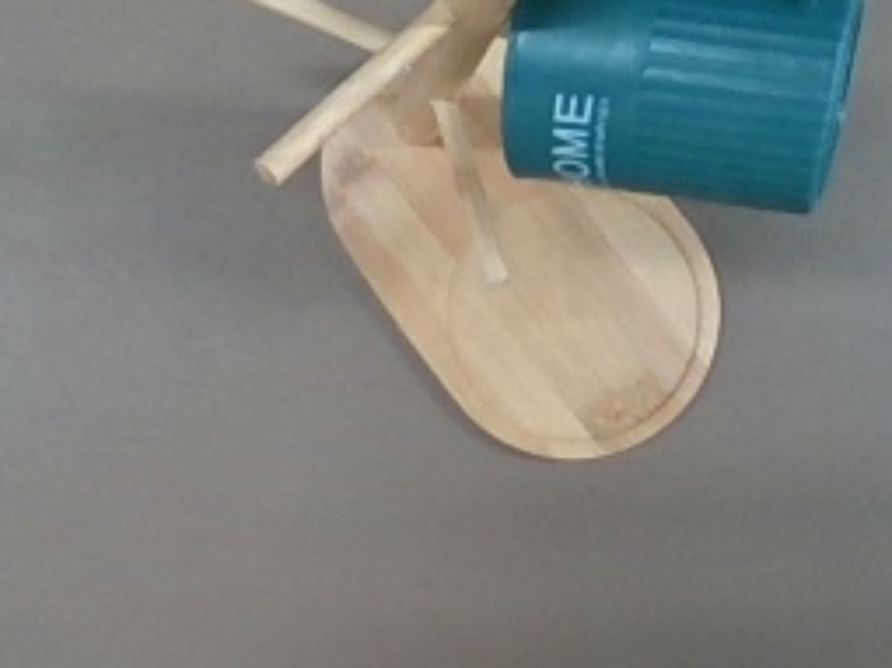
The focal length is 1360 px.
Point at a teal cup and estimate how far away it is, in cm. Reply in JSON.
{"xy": [673, 68], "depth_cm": 39.5}
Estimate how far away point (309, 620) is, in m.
0.647
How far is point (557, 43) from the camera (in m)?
0.403
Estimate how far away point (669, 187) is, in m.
0.420
